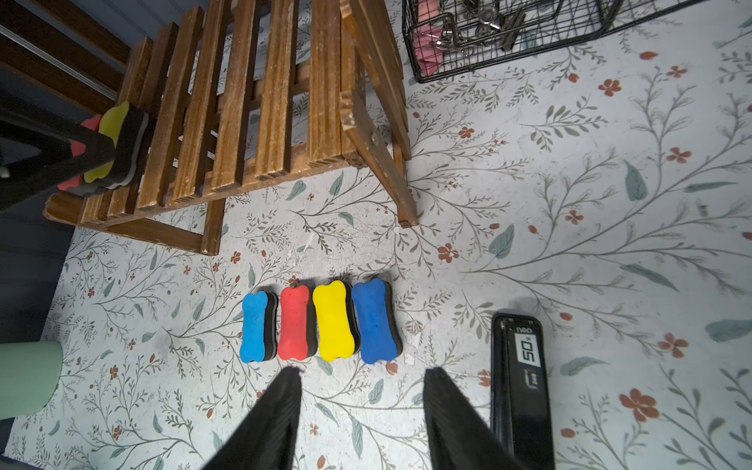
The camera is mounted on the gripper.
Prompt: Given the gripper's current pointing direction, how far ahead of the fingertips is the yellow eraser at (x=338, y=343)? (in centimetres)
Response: Roughly 12.3 centimetres ahead of the tips.

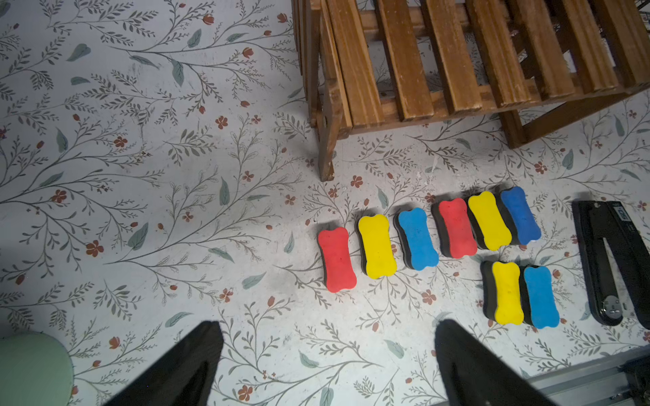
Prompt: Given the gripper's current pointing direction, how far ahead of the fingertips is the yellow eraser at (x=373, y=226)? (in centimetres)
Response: Roughly 17.7 centimetres ahead of the tips.

